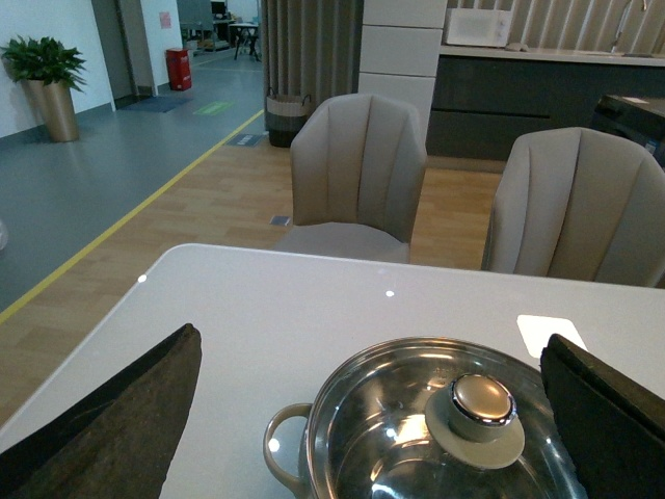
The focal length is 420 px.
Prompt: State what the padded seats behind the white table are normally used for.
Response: They are normally used for sitting on.

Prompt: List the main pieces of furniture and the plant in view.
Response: White table, two upholstered chairs, kitchen counter, potted plant

Prompt: Given the pot @ (348, 442) and the lid knob @ (482, 400), return the one farther from the camera.
Response: pot

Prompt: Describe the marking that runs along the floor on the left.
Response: A straight yellow line runs along the edge between the grey floor and the wood-look floor.

